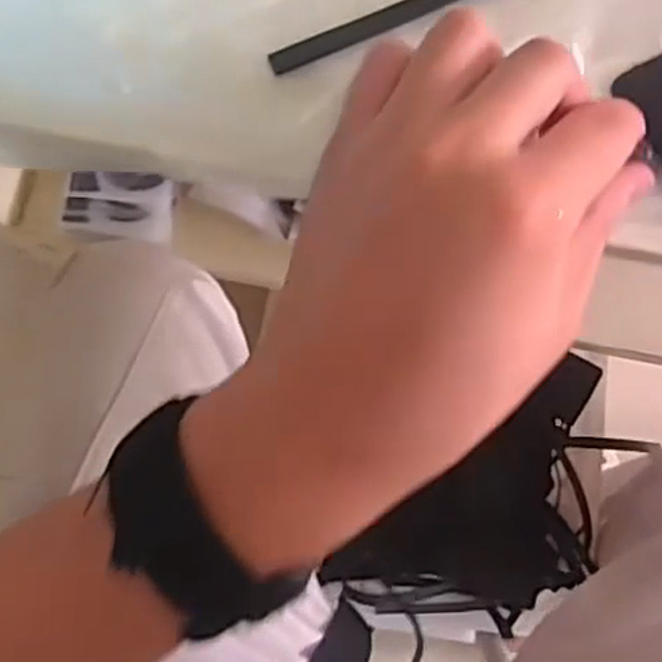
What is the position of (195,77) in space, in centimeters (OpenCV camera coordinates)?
(-4.3, -8.3, 25.1)

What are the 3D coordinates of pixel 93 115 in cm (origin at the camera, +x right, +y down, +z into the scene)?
(-7.3, -6.9, 24.9)

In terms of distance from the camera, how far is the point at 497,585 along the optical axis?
74.3 cm

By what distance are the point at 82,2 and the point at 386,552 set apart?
2.030 feet

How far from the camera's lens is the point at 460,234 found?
0.187 meters

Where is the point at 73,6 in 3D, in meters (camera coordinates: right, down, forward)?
(-0.082, -0.105, 0.249)

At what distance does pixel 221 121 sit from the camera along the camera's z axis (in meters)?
0.252

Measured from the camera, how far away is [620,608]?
1.642 ft

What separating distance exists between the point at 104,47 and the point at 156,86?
0.068 feet

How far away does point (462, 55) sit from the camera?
0.678ft

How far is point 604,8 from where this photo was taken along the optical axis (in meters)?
0.251

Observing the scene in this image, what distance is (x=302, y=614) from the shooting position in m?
0.505

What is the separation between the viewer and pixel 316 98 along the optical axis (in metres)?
0.255

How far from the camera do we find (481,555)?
2.514ft
